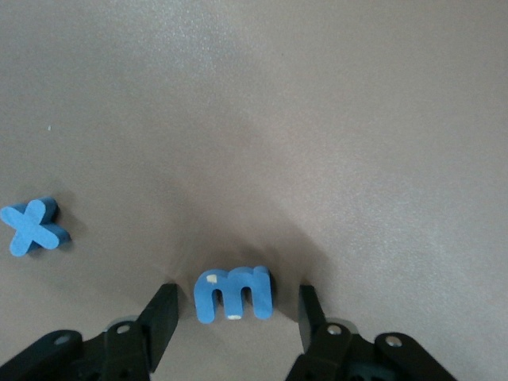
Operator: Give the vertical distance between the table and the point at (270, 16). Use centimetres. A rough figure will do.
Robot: 0
